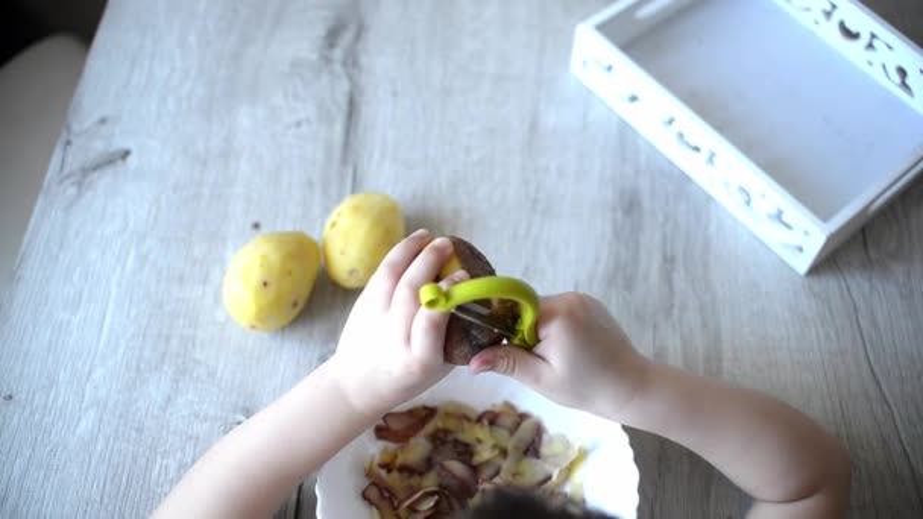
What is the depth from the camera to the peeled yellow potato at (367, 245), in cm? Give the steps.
Opposite edges: (393, 198), (329, 278)
True span parallel to the image plane ≈ 8.1 cm
Span in pixels = √((393 - 329)² + (278 - 198)²) = 102 px
Focal length ≈ 830 px
Depth = focal length × true span / span in pixels = 830 × 8.1 / 102 = 65.9 cm
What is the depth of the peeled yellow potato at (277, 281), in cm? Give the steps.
Opposite edges: (270, 232), (270, 331)
True span parallel to the image plane ≈ 7.8 cm
Span in pixels = 331 - 232 = 99 px
Depth = focal length × true span / span in pixels = 830 × 7.8 / 99 = 65.4 cm
